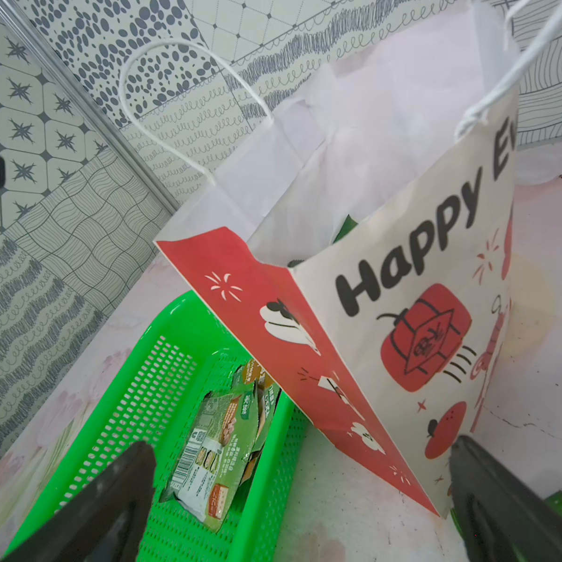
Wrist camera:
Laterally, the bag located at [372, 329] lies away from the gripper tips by 2.7cm right.
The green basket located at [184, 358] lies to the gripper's left.
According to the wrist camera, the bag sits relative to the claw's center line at 1.7cm up.
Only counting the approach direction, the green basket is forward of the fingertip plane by 29.8cm.
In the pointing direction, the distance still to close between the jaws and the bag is 3.6cm.
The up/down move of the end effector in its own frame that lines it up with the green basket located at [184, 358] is 22.0cm down.
